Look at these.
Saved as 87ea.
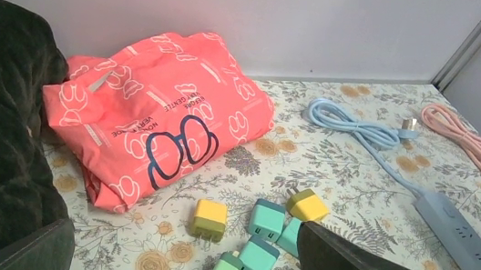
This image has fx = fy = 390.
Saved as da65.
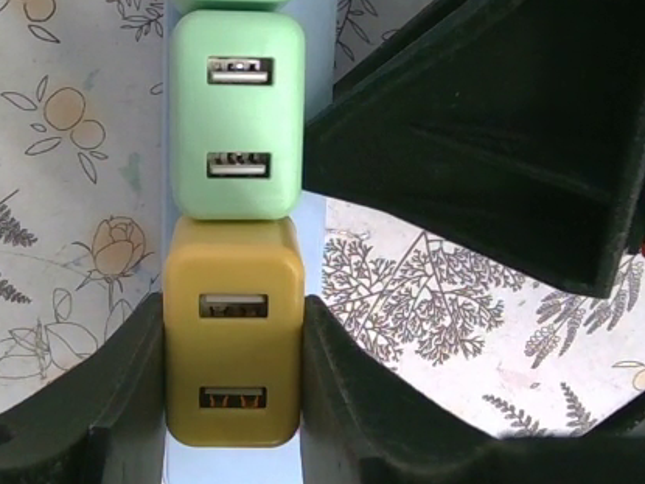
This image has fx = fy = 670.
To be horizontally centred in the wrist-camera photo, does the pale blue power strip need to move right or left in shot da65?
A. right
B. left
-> A. right
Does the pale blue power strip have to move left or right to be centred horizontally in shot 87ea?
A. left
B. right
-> A. left
